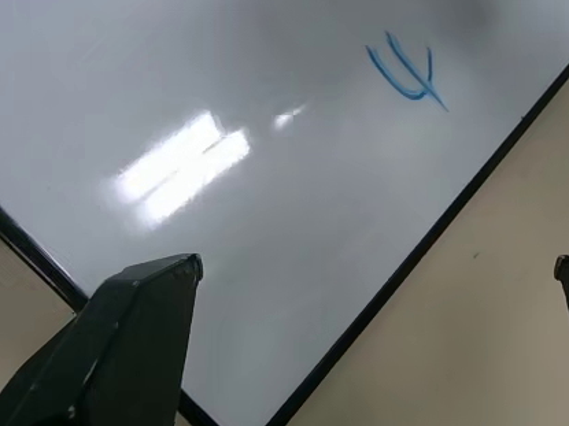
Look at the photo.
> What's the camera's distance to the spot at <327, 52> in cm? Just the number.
19.4
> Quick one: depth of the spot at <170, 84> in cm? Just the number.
17.1
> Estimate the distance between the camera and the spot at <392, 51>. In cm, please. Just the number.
20.4
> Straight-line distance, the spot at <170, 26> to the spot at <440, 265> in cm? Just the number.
11.9
